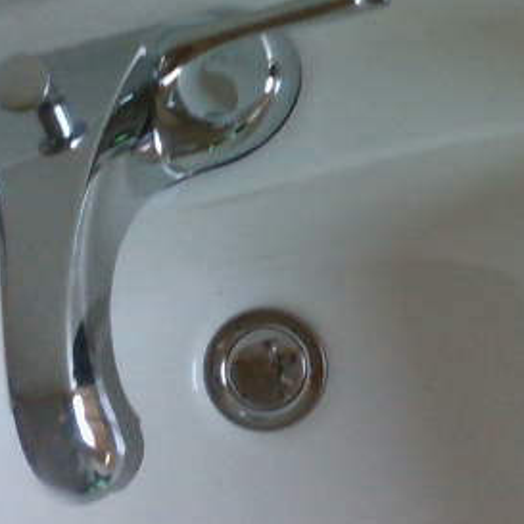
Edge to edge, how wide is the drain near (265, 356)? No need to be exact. Roughly 4 centimeters
